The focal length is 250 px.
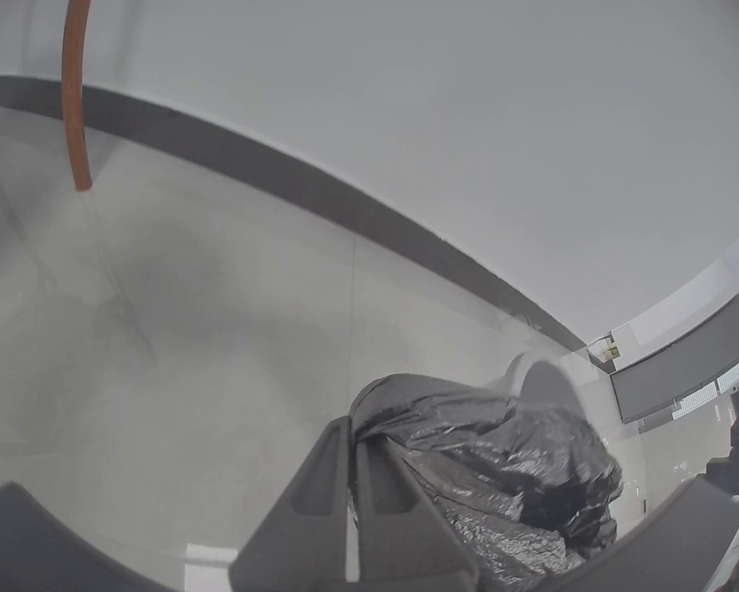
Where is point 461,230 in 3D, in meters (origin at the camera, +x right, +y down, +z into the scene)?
(0.196, -0.136, 0.500)

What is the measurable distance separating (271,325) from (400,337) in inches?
8.77

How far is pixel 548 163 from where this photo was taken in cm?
36.4

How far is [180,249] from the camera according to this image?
270 millimetres

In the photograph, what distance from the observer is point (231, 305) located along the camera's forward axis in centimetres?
28.3

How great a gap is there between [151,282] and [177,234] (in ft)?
0.27

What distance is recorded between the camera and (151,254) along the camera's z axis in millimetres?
243

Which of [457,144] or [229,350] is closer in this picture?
[229,350]

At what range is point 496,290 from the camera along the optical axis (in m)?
0.66

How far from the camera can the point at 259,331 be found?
0.29m

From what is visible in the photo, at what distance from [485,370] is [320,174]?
54.0 centimetres

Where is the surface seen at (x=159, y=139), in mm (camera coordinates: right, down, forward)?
(-359, -273, 289)

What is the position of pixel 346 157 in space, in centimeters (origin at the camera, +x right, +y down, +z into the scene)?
(-3.5, -22.8, 37.1)

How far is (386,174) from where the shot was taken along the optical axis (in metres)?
0.40

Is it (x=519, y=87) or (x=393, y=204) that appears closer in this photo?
(x=519, y=87)

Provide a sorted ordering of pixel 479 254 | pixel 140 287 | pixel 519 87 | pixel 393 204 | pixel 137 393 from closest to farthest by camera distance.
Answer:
pixel 137 393
pixel 140 287
pixel 519 87
pixel 393 204
pixel 479 254

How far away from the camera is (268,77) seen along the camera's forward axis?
0.842 feet

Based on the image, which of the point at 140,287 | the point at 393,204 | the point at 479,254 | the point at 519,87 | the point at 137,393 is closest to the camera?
the point at 137,393

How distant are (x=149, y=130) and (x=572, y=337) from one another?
5.109 feet

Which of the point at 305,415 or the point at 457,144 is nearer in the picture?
the point at 305,415

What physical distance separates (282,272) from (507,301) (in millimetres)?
660

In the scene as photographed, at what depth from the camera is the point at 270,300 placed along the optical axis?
0.32m

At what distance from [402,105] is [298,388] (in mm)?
416
